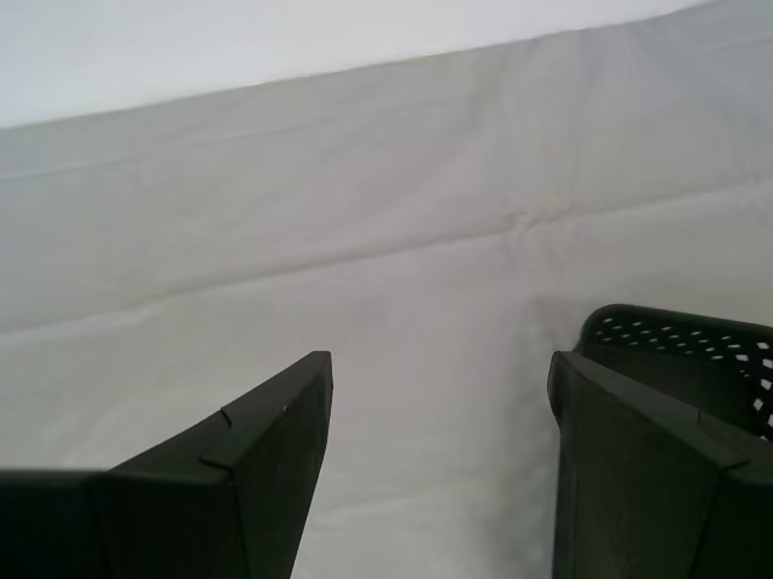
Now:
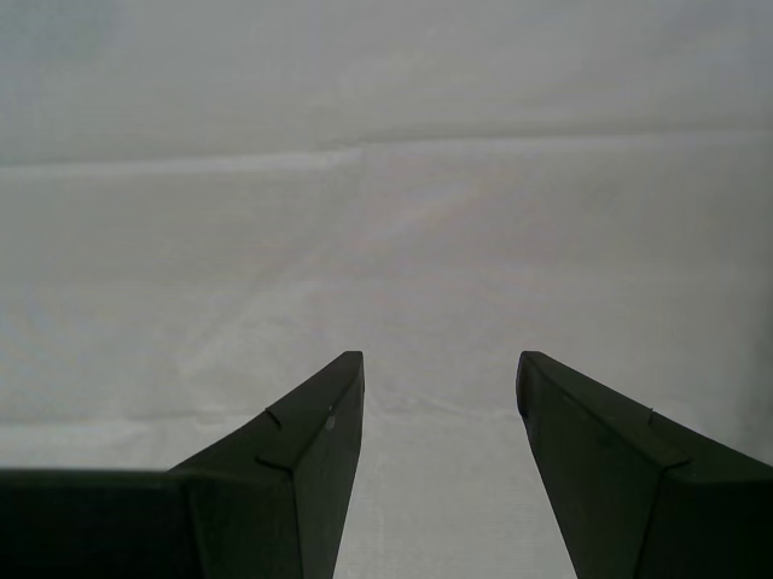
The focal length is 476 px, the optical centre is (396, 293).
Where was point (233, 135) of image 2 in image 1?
[58, 295]
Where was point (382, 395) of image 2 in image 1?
hidden
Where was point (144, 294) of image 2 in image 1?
out of view
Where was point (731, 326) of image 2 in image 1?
[486, 401]
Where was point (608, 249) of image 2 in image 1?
[377, 349]
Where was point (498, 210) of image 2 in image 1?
[283, 329]
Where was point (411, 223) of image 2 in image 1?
[210, 351]
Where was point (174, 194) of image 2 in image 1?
[4, 355]
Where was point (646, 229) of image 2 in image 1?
[409, 327]
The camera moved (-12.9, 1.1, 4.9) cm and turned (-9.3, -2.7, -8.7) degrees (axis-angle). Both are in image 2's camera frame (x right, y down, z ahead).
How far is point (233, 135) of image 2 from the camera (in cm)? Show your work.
In image 1: (58, 295)
Lens distortion: small
Corrected for the turn = (58, 295) rotated by (9.3, 2.7, 8.7) degrees = (93, 169)
Disparity in x = 93 − 233 = -140 px
Pixels from centre = 93 − 396 = -303 px
Depth = (focal length × move right − pixels from centre × move ahead) ÷ disparity = (476 × (-12.9) − (-303) × 4.9) ÷ (-140) = (-6140.4 − (-1484.7)) ÷ (-140) = -4655.7 ÷ (-140) = 33.3 cm
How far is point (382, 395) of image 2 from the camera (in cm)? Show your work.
In image 1: hidden, so can't triangulate
Depth by eye ≈ 28.0 cm
